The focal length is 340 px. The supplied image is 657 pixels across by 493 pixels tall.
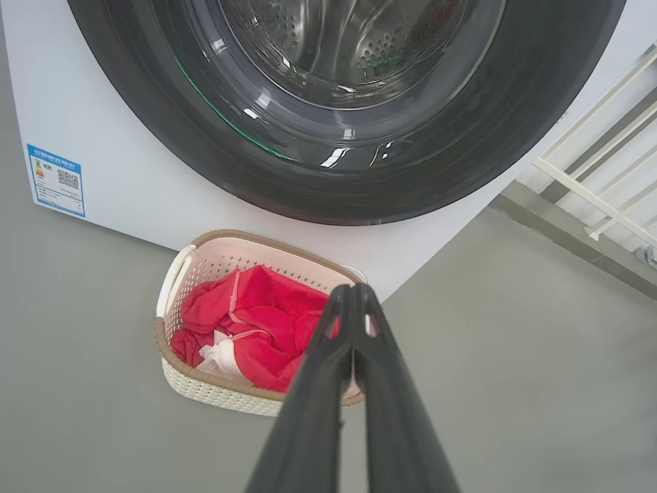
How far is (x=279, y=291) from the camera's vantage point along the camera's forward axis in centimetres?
45.8

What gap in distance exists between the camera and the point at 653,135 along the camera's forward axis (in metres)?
1.235

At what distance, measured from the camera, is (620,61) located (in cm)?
30.9

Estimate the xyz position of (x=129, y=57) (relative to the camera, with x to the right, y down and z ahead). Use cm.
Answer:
(-18.7, -17.8, 31.8)

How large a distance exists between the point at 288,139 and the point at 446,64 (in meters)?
0.189

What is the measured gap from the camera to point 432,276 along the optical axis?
2.824 ft

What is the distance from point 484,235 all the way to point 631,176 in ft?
2.788

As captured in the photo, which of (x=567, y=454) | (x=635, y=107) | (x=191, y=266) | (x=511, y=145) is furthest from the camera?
(x=635, y=107)

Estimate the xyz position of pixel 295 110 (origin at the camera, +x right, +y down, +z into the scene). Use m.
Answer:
(-0.038, -0.159, 0.395)

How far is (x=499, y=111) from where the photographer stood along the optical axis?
323 mm

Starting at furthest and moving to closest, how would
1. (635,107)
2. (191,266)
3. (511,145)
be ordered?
(635,107), (191,266), (511,145)

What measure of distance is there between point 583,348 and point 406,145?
39.71 inches

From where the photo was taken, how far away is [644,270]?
1.594 metres

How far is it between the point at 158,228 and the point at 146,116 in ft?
0.697

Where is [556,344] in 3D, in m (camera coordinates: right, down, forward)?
(0.658, 0.283, 0.922)

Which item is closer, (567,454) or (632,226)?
(567,454)

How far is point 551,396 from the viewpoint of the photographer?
0.772 m

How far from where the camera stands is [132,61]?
321 millimetres

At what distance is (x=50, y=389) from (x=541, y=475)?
2.653ft

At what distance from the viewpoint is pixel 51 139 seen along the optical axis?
42.7 centimetres

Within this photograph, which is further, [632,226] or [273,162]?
[632,226]

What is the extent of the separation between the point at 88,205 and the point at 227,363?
0.327m

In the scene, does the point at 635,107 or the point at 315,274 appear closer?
the point at 315,274
